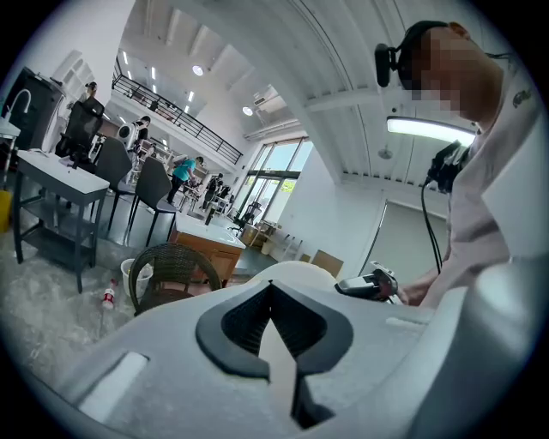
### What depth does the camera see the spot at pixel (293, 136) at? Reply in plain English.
The camera is 5.07 m from the spot at pixel (293, 136).

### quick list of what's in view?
A gripper, a person wearing a head-mounted device, chairs, a small sink stand, a wooden cabinet, a railing, large windows and ceiling lights.

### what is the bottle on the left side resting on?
the floor

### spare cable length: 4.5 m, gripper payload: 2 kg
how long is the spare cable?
4.5 m

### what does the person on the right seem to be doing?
handling or operating a gripper device

